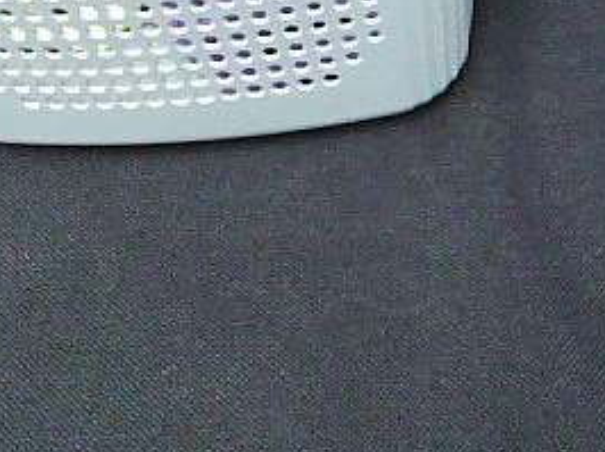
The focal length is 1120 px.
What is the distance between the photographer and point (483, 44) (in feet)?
1.591

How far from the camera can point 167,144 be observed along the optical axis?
484mm

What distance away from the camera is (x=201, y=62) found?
1.436 ft

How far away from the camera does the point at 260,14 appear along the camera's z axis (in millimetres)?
415

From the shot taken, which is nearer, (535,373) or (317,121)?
(535,373)

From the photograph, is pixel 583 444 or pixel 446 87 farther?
pixel 446 87

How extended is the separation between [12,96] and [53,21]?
0.164 ft

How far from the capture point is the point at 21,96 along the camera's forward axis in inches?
18.12

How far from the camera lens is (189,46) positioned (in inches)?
16.96

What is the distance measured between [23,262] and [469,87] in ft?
0.639

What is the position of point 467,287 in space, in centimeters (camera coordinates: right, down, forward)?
(6.1, 2.3, 41.6)

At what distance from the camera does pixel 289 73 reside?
0.441 meters

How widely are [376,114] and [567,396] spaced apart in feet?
0.471

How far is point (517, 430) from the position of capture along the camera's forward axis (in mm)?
381

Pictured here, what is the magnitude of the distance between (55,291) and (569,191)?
0.666ft

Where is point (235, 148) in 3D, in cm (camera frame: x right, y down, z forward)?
(-2.8, -3.3, 47.7)

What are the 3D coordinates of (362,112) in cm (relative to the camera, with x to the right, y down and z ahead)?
(2.5, -4.7, 46.0)

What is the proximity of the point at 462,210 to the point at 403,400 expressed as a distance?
8.3 centimetres

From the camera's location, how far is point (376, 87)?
44.9 centimetres

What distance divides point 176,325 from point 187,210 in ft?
0.176

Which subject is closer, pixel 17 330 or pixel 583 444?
pixel 583 444
